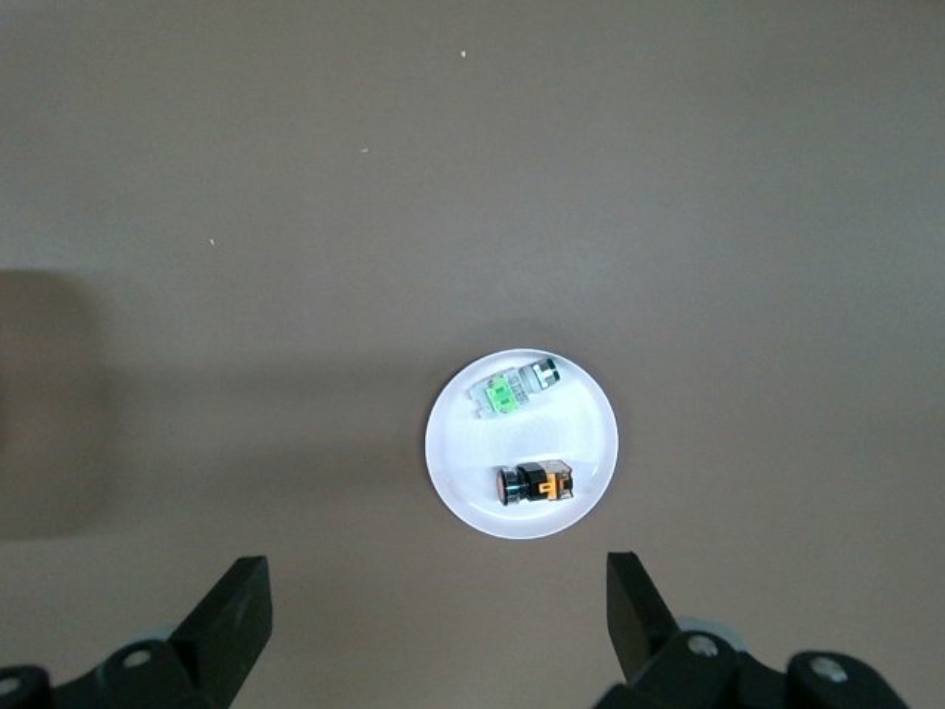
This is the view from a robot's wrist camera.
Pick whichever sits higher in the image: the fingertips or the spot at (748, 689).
The fingertips
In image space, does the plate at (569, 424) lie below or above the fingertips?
Above
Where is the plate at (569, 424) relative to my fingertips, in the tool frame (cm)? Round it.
11 right, 5 down and 39 forward
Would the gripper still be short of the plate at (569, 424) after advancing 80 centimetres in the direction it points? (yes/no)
No
